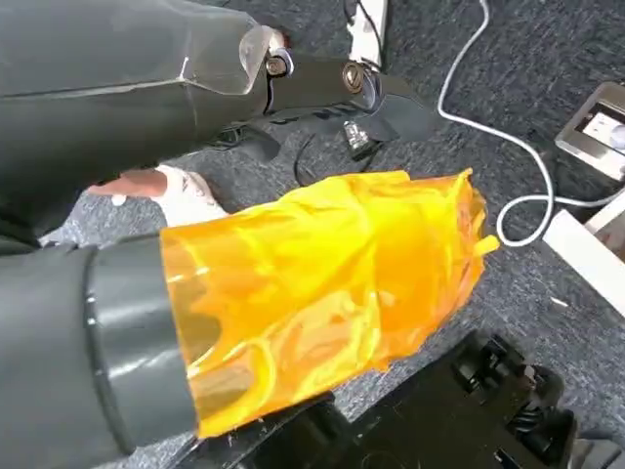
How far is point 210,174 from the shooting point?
2.954ft

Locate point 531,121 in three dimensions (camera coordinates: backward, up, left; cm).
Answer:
(-62.5, 17.3, -33.6)

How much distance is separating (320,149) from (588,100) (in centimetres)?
43.7

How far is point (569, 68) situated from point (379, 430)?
65.6 cm

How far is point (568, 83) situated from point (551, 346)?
0.39 metres

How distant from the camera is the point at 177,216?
2.692 feet

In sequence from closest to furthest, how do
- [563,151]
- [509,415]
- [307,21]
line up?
[509,415] → [563,151] → [307,21]

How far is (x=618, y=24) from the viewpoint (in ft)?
1.95

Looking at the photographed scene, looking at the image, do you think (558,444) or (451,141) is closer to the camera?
(558,444)

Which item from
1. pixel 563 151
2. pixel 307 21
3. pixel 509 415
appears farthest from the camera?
pixel 307 21

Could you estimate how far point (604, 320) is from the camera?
21.49 inches

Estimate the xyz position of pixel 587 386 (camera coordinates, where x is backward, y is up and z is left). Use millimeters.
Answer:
(-543, -206, -372)

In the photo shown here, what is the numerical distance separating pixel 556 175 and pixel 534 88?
0.14 metres

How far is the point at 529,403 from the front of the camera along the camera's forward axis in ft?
0.78

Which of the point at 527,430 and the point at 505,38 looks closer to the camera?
the point at 527,430

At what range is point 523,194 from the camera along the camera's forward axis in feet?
2.00

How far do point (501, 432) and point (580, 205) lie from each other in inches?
18.94

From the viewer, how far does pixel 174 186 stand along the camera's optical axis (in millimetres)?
816

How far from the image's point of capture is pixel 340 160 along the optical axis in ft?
2.50

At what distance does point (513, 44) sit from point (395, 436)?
0.68 m

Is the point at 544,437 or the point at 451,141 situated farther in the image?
the point at 451,141

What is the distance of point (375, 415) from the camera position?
19.0 centimetres

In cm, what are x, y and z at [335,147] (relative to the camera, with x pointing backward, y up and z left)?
(-77.3, 16.1, -4.3)
